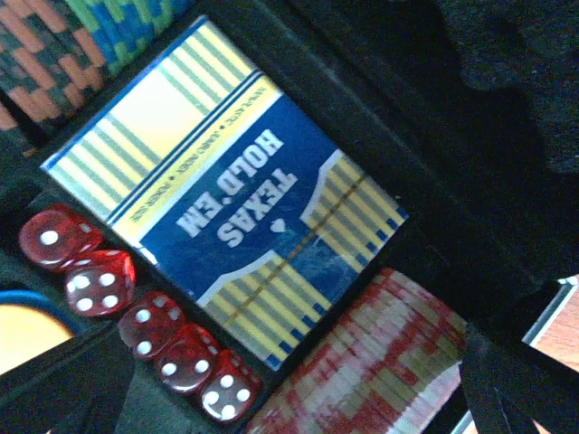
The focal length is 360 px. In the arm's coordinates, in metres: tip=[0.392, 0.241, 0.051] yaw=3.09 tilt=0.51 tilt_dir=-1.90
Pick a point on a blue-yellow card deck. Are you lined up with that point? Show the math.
Blue-yellow card deck: at (202, 165)
Spot straight below the gripper: (287, 329)
Offset right in the picture ≈ -0.026 m
Offset up in the picture ≈ 0.050 m
Picture right, in the arm's axes = (cos(yaw), sin(yaw)) = (cos(3.09), sin(3.09)) = (-0.999, 0.052)
Picture up, in the arm's axes = (-sin(yaw), cos(yaw)) = (-0.052, -0.999)
Move = offset right * picture right + offset up * picture up = -0.026 * (-0.999, 0.052) + 0.050 * (-0.052, -0.999) = (0.023, -0.051) m
New position = tip + move = (0.392, 0.241) + (0.023, -0.051) = (0.415, 0.190) m
Length of the move = sqrt(0.023^2 + (-0.051)^2) = 0.056 m
Lined up (within 0.02 m)? 0.056 >= 0.02, so no
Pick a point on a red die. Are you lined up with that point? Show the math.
Red die: at (57, 234)
Spot straight below the gripper: (287, 329)
Offset right in the picture ≈ -0.069 m
Offset up in the picture ≈ 0.030 m
Picture right, in the arm's axes = (cos(yaw), sin(yaw)) = (cos(3.09), sin(3.09)) = (-0.999, 0.052)
Picture up, in the arm's axes = (-sin(yaw), cos(yaw)) = (-0.052, -0.999)
Move = offset right * picture right + offset up * picture up = -0.069 * (-0.999, 0.052) + 0.030 * (-0.052, -0.999) = (0.067, -0.034) m
New position = tip + move = (0.392, 0.241) + (0.067, -0.034) = (0.459, 0.207) m
Length of the move = sqrt(0.067^2 + (-0.034)^2) = 0.075 m
Lined up (within 0.02 m)? 0.075 >= 0.02, so no
